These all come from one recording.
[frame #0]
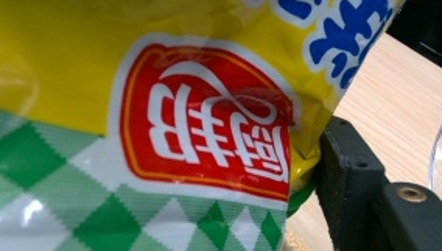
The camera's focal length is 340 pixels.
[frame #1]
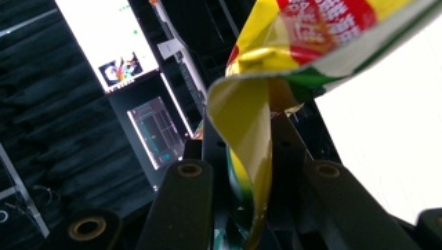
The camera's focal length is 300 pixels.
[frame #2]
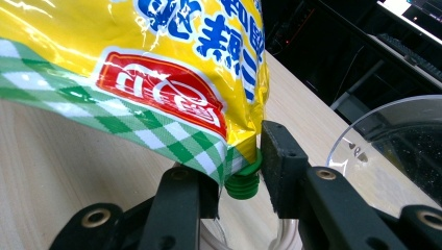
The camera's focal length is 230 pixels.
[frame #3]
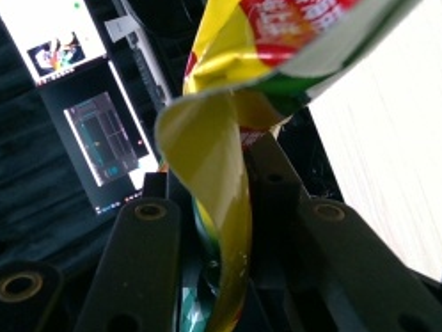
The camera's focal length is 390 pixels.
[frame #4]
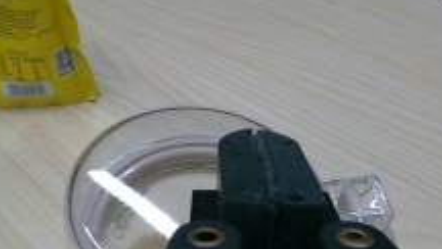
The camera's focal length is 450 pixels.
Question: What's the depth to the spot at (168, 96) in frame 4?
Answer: 13.3 in

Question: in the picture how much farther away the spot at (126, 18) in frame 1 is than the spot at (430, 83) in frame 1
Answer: 52.1 in

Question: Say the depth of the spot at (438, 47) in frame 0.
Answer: 68.1 in

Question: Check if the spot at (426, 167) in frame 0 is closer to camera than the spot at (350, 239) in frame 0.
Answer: no

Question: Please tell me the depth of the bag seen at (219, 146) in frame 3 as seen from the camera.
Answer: 2.9 in

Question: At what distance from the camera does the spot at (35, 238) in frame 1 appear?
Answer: 82.4 in

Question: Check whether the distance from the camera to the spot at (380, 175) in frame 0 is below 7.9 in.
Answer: yes

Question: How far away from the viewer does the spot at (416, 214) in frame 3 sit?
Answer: 17.6 in

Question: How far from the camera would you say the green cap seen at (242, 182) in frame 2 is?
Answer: 4.2 in

